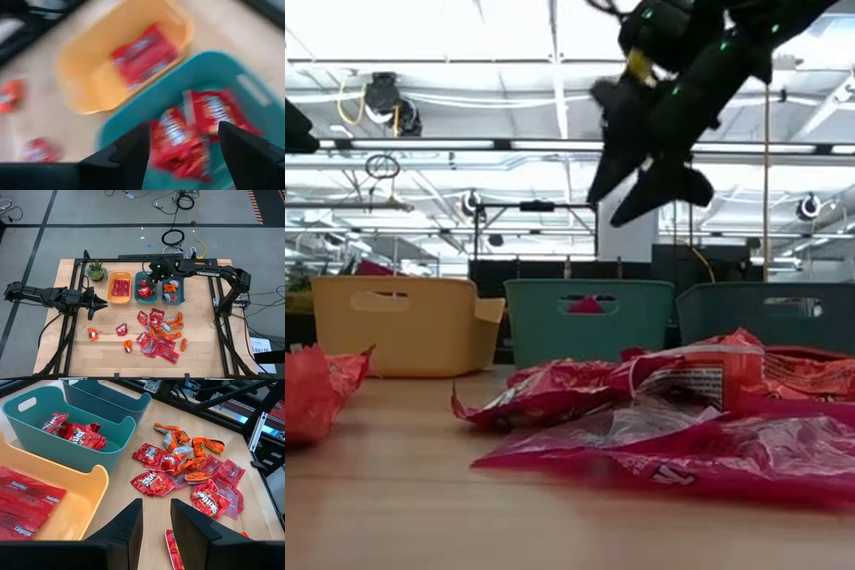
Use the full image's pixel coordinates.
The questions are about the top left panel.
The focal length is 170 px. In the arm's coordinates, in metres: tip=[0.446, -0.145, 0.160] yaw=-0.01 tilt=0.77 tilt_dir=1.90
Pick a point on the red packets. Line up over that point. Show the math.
Red packets: pixel (181, 139)
Going straight down, the gripper lands at: (205, 141)
Gap right in the image ≈ -0.029 m
Gap up in the image ≈ 0.003 m
Image right, in the arm's axes = (cos(yaw), sin(yaw)) = (cos(-0.01), sin(-0.01)) = (1.000, -0.010)
Image up, in the arm's axes = (-sin(yaw), cos(yaw)) = (0.010, 1.000)
Move = gap right × image right + gap up × image up = -0.029 × (1.000, -0.010) + 0.003 × (0.010, 1.000) = (-0.029, 0.003) m
Target = tip + move = (0.446, -0.145) + (-0.029, 0.003) = (0.417, -0.142) m
Distance to move = √((-0.029)² + 0.003²) = 0.029 m
Already lined up (within 0.02 m)? 0.029 ≥ 0.02, so no
